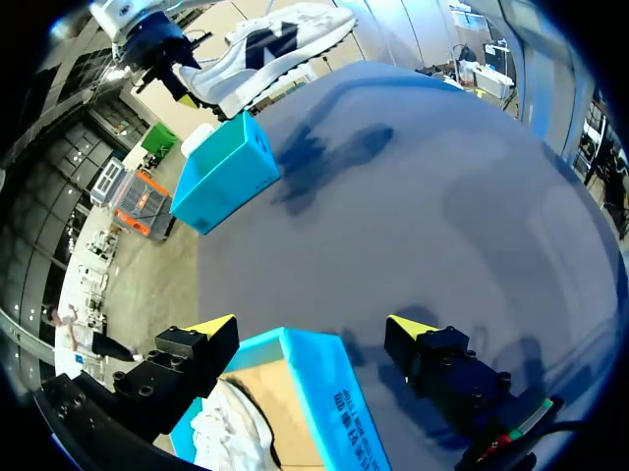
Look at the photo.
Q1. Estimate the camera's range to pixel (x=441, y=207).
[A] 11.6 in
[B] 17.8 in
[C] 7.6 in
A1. [A] 11.6 in

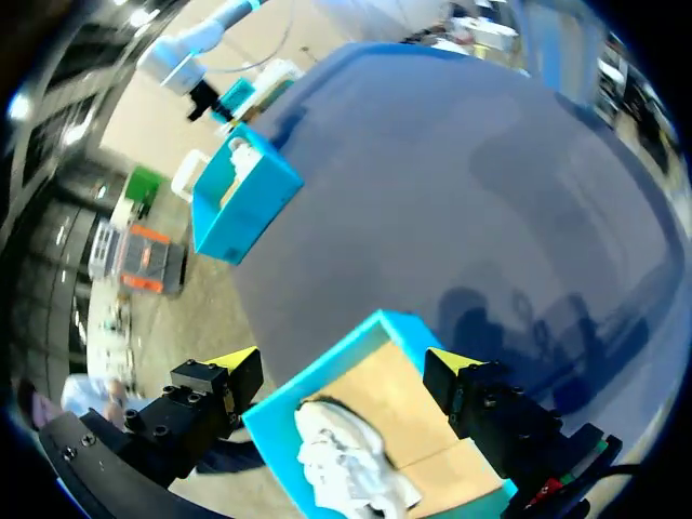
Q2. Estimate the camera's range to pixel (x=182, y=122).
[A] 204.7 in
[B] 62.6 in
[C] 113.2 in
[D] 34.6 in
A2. [B] 62.6 in

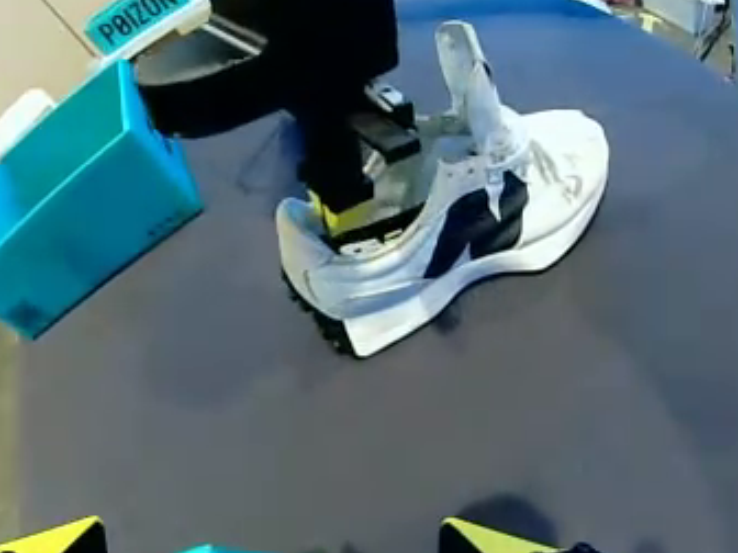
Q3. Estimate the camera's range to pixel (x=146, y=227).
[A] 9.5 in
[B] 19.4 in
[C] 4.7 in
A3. [B] 19.4 in

